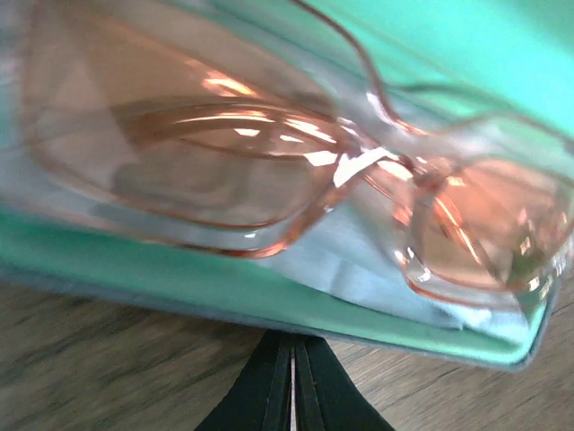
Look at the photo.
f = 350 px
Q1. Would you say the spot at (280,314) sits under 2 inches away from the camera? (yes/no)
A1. no

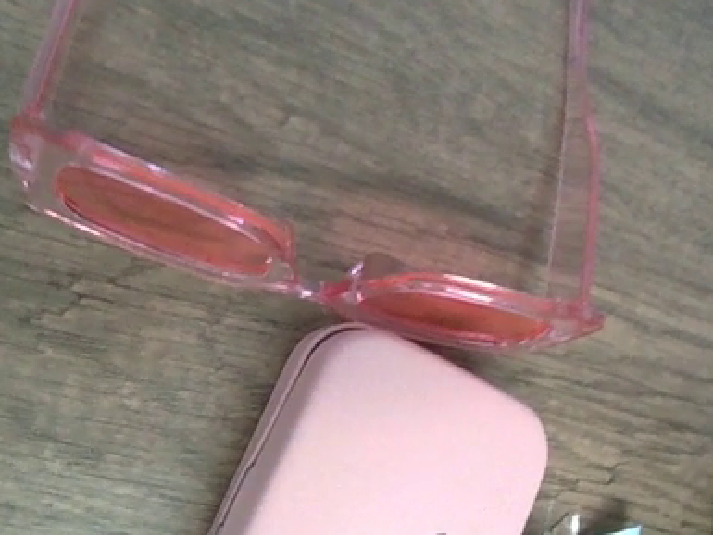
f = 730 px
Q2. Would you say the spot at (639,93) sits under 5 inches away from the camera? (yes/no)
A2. no

